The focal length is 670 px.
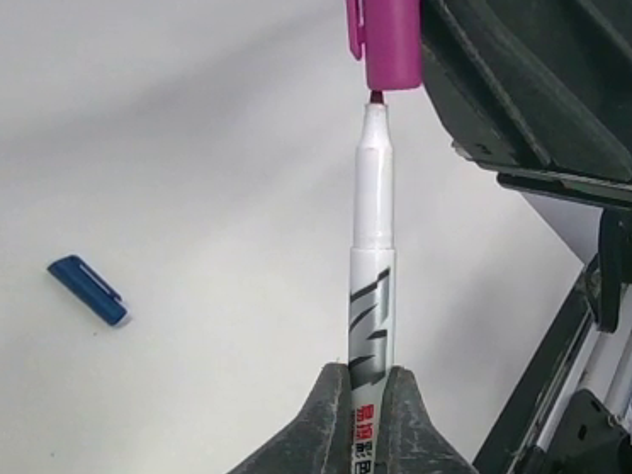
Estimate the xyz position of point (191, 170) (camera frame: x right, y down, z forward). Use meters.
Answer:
(-0.076, -0.040, 0.431)

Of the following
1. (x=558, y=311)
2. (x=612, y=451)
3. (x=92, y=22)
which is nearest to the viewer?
(x=612, y=451)

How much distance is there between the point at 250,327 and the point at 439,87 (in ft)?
0.807

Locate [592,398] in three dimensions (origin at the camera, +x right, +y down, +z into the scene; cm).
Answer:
(21.7, 12.6, 49.2)

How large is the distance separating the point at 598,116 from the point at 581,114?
0.050ft

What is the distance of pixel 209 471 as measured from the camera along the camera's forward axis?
1.071 feet

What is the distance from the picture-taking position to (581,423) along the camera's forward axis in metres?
0.469

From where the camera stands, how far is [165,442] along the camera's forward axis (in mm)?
324

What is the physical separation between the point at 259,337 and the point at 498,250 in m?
0.259

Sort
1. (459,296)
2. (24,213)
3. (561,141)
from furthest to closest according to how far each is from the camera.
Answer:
(459,296) → (24,213) → (561,141)

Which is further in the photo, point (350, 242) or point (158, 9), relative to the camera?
point (158, 9)

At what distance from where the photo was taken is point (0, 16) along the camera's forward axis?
42.3 cm

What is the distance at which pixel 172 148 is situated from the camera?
433mm

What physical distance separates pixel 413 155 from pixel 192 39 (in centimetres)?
19.4

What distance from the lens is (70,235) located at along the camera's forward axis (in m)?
0.364

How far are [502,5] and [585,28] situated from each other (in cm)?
2.8

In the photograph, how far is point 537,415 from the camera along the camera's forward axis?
0.465 m

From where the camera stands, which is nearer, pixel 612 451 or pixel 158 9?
pixel 612 451

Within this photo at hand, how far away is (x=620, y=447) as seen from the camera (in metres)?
0.387

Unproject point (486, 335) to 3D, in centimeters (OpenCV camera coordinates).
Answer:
(12.9, 7.4, 48.9)

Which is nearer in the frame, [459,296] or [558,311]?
[459,296]

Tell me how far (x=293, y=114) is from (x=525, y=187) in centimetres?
33.6

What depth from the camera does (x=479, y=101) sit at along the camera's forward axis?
0.530 feet
